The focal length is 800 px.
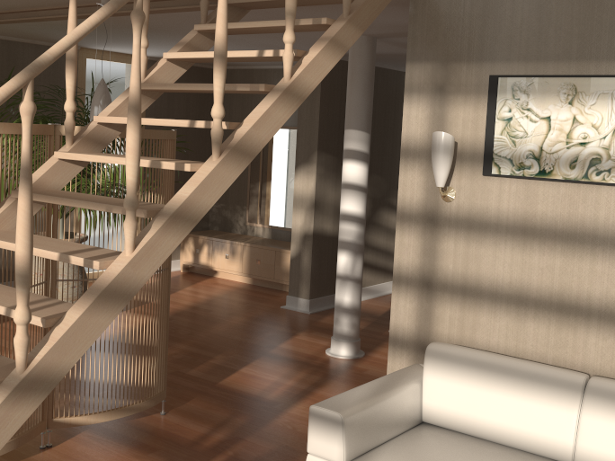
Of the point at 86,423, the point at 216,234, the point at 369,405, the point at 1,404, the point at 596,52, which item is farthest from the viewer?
the point at 216,234

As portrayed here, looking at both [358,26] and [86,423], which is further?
[86,423]

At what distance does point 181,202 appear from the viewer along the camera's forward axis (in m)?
2.96

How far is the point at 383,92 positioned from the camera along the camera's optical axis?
8.09 m

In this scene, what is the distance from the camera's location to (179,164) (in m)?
3.10

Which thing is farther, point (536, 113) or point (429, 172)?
point (429, 172)

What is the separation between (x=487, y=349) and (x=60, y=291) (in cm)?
372

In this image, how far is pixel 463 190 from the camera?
3.98 meters

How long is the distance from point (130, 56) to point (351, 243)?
12.5ft

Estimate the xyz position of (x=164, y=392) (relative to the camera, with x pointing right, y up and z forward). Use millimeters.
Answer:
(-820, -930, 4634)

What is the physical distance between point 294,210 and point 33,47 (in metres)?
2.90

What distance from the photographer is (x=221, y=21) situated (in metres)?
3.04

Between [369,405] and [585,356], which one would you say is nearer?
[369,405]

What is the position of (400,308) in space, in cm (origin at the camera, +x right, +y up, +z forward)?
(49, -41, 425)

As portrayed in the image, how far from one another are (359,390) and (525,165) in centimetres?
132

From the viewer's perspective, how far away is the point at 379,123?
26.6 feet

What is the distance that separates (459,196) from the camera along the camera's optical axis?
400 cm

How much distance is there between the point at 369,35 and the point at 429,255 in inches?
88.8

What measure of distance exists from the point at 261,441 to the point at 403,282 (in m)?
1.15

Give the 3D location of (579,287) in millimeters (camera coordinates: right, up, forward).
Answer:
(1249, -259, 3670)

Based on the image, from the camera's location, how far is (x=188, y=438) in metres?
4.34

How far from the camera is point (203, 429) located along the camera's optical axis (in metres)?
4.47

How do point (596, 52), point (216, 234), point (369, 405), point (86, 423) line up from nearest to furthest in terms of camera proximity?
point (369, 405), point (596, 52), point (86, 423), point (216, 234)
